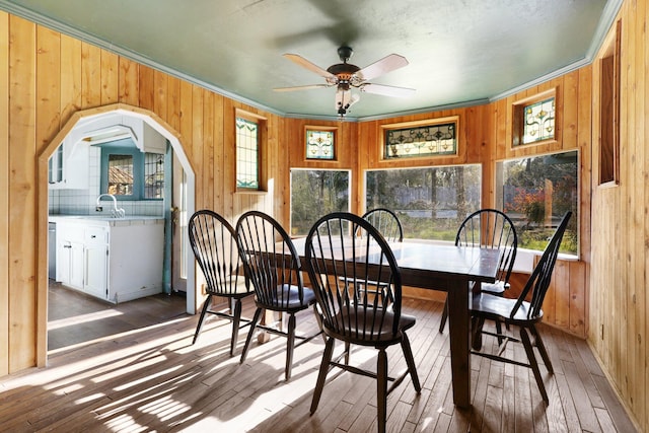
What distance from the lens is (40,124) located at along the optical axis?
2.32m

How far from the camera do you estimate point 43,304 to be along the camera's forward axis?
2.35 m

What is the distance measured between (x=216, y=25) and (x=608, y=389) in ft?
11.8

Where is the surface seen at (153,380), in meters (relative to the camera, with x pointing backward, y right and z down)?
(-2.18, -1.12, 1.07)

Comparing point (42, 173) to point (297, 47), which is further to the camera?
point (297, 47)

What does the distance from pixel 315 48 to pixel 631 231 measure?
249 cm

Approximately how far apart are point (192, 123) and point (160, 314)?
2008mm

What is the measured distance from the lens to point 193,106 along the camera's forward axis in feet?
11.3

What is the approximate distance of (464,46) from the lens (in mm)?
2680

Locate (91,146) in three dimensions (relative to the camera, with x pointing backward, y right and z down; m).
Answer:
(-5.00, -3.49, -1.05)

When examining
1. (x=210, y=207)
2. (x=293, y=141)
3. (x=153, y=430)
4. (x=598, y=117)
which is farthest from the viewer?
(x=293, y=141)

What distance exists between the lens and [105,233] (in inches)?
149

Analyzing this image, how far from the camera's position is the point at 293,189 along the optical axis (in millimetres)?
4809

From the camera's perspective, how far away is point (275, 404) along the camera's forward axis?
1.93 m

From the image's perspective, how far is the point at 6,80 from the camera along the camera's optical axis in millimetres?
2160

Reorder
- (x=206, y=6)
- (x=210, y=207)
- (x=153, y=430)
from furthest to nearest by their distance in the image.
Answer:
(x=210, y=207) → (x=206, y=6) → (x=153, y=430)

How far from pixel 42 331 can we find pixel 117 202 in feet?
9.69

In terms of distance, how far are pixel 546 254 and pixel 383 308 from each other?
0.98 m

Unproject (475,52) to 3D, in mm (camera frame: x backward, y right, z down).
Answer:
(-2795, 1262, -1377)

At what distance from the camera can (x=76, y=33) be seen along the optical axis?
2490mm

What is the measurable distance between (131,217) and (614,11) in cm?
512

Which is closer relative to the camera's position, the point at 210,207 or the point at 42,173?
the point at 42,173

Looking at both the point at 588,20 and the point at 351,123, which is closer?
the point at 588,20
